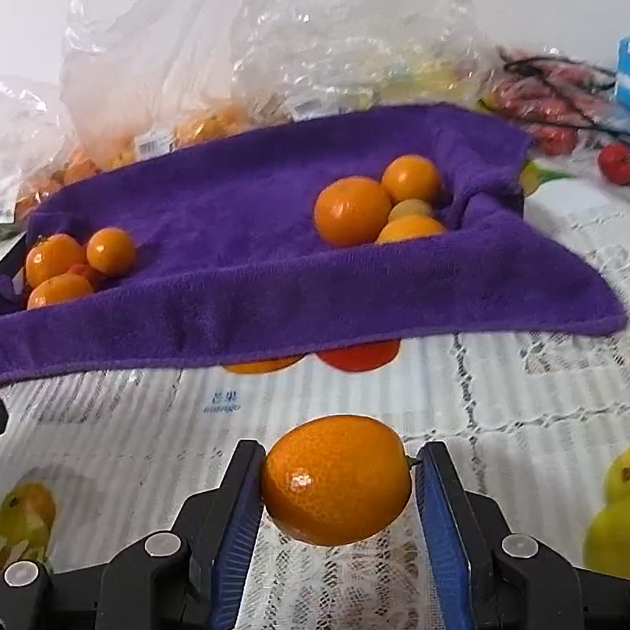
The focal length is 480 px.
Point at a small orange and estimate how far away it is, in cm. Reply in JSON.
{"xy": [334, 476], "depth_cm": 9.9}
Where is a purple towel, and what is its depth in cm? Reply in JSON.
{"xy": [235, 275], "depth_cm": 19.3}
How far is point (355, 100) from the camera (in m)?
0.35
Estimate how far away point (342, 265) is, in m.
0.19
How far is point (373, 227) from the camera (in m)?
0.23
